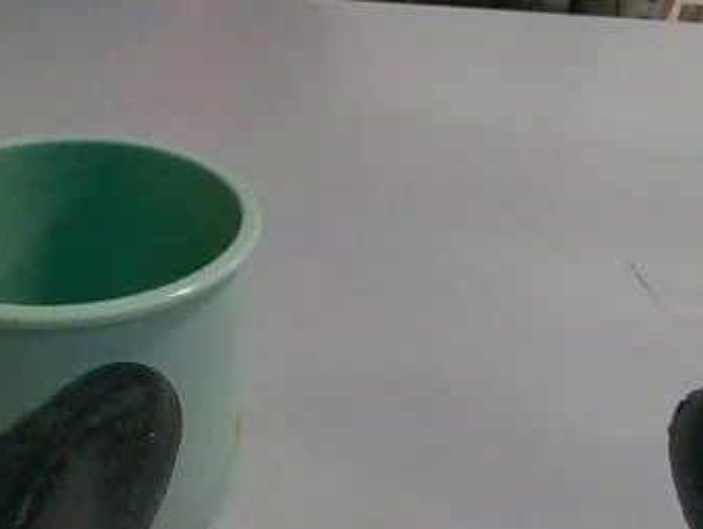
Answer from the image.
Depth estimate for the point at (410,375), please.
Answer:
0.279 meters.
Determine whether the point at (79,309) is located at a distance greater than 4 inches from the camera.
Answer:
Yes.
